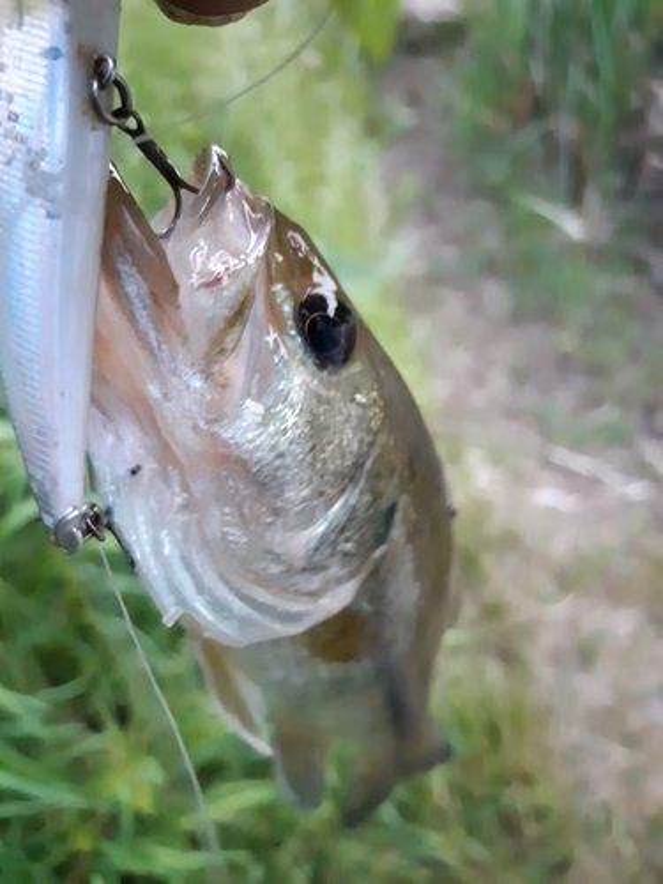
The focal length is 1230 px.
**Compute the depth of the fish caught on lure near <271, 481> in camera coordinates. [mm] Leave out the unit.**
248

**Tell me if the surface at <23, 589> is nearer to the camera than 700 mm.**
yep

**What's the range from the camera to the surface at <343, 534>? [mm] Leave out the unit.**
265

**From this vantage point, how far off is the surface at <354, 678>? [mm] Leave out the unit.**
308

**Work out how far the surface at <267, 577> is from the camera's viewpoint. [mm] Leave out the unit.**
257

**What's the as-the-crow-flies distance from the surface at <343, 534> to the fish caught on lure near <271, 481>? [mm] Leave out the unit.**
25

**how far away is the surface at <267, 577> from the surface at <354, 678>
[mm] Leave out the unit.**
63

